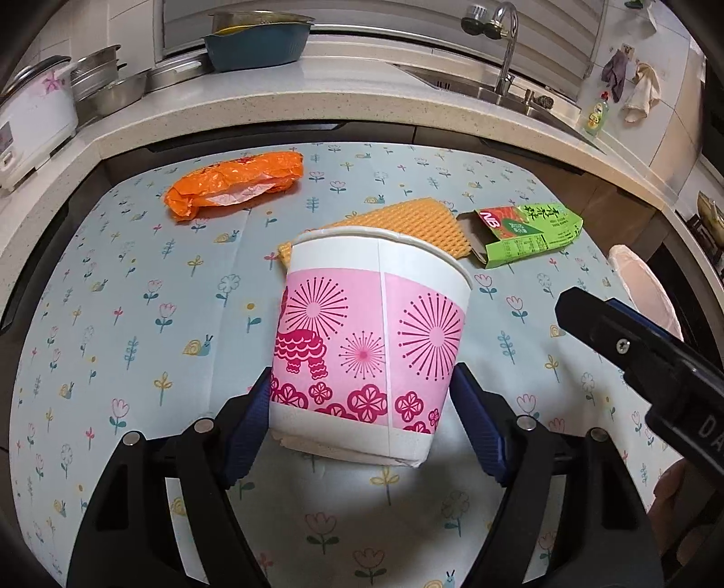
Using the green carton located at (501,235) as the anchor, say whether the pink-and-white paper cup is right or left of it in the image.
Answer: left
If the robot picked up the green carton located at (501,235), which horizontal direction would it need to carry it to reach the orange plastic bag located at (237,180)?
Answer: left
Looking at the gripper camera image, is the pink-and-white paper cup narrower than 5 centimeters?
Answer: No.
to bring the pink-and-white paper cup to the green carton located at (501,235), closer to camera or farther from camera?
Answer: farther
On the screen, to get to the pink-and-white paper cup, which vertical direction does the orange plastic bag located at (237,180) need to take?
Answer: down
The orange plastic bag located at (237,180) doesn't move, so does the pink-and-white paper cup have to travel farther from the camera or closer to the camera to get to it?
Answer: farther
